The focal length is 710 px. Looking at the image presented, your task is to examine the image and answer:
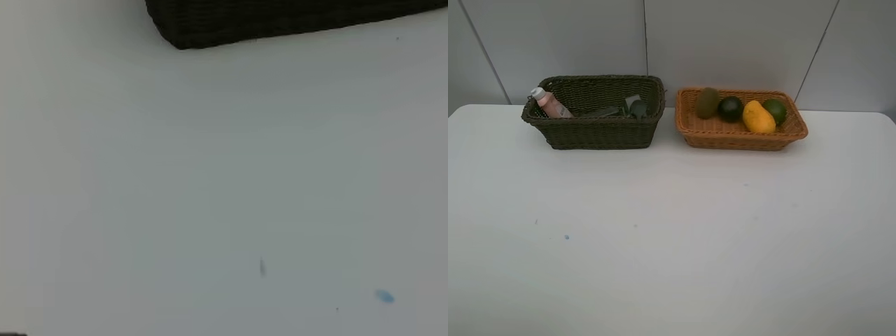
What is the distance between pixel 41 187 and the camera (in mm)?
470

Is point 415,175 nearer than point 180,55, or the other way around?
point 415,175

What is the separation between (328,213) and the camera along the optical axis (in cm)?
44.9

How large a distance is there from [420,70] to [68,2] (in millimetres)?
284

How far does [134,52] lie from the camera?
0.55 m

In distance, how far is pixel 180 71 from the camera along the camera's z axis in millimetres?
530

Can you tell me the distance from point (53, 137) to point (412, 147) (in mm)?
247

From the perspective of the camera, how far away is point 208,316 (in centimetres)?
40.9

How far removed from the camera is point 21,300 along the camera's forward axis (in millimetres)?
420

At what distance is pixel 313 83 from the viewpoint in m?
0.52

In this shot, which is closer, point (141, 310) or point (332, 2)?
point (141, 310)

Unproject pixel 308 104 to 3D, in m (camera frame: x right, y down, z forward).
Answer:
(0.061, -0.046, 0.506)

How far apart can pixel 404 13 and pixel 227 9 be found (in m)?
0.14

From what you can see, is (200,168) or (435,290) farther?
(200,168)

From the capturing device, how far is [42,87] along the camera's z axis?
524 mm

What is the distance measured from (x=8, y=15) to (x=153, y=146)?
0.18m

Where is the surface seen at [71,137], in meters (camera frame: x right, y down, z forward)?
(-0.106, -0.021, 0.495)

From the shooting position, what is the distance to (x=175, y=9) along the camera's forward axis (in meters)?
0.50

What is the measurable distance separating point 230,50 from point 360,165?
0.14 meters

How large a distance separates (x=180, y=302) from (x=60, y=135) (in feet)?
0.52

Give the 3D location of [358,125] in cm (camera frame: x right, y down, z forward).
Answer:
(9.4, -3.0, 49.2)
